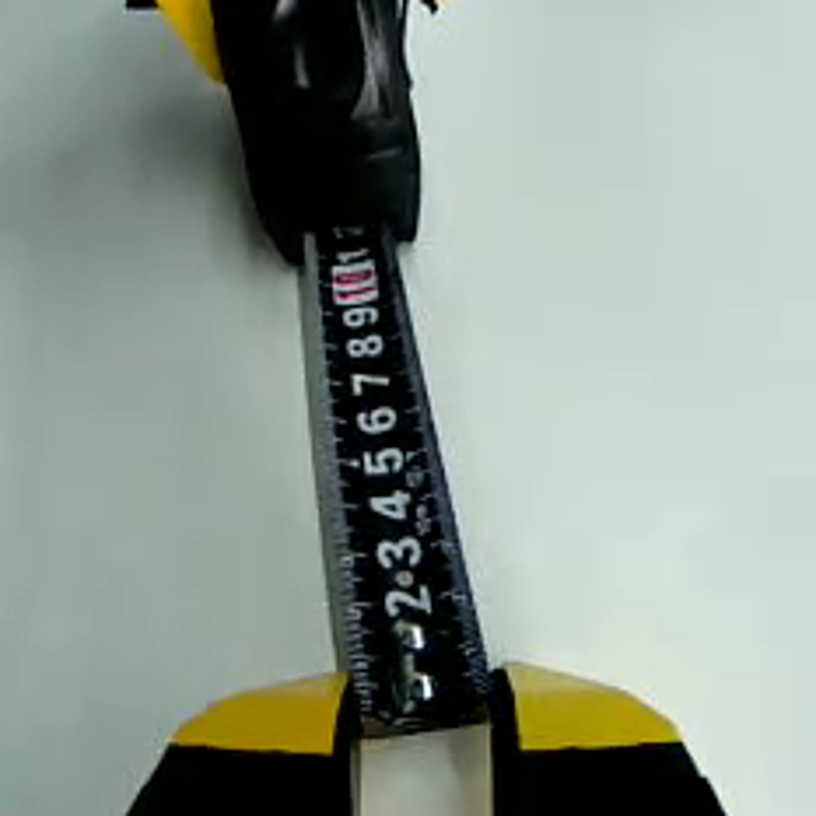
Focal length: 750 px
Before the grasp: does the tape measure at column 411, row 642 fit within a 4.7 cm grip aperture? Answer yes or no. yes
